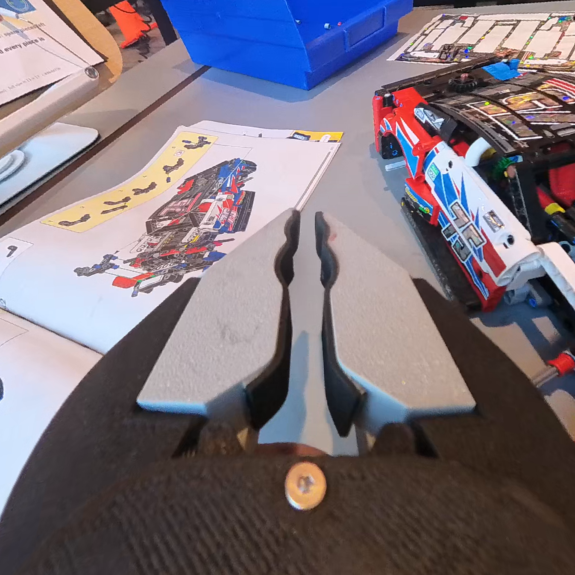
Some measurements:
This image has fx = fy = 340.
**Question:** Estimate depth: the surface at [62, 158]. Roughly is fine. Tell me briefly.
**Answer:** The surface at [62, 158] sits 40cm from the camera.

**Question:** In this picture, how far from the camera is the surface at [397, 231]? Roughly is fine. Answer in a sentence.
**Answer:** The distance from the camera to the surface at [397, 231] comes out to 23cm.

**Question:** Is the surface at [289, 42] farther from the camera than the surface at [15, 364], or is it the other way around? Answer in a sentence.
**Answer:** Of the surface at [289, 42] and the surface at [15, 364], the one with the larger depth is the surface at [289, 42].

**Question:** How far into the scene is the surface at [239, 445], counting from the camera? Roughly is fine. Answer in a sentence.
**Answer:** The distance between the lens and the surface at [239, 445] is 6cm.

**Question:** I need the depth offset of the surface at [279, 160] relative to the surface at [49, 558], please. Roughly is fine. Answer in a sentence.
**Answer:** The surface at [279, 160] is more remote from the camera than the surface at [49, 558] by 26cm.

